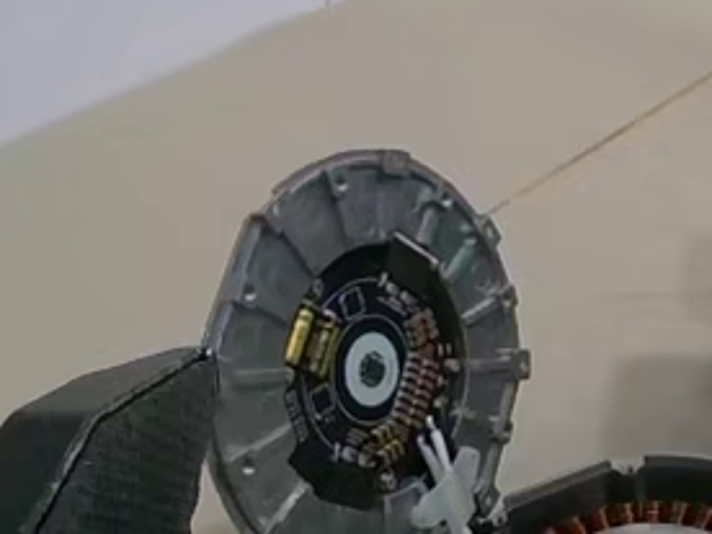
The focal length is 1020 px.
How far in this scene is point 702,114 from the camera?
0.476 m

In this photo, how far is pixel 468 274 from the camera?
0.712ft

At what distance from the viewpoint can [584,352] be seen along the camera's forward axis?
0.328m

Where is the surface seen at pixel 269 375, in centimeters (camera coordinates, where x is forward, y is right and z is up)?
(18.7, -1.5, -2.0)

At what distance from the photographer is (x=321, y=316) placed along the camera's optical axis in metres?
0.195

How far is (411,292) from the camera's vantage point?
0.210m

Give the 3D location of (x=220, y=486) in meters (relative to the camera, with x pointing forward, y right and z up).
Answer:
(0.185, -0.023, -0.039)

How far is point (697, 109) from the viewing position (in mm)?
484

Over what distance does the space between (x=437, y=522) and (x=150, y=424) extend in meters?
0.133

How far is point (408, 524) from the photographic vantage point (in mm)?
208

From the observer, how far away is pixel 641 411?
0.963ft

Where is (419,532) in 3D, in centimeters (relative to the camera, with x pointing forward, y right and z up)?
(20.9, 1.3, -5.5)

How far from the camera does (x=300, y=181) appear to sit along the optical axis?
0.609ft
